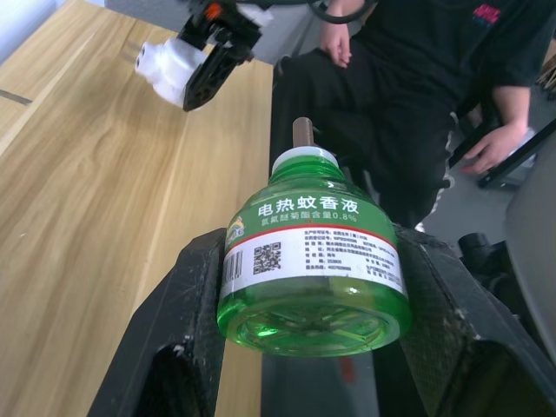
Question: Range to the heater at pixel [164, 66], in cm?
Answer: 29.6 cm

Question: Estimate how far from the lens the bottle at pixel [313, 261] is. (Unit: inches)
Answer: 2.5 in

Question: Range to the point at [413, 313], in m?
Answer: 0.072 m

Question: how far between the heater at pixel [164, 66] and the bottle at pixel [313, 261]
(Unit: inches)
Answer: 11.3 in

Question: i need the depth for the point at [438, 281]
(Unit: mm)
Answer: 64 mm

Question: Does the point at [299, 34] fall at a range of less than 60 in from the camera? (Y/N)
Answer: Y

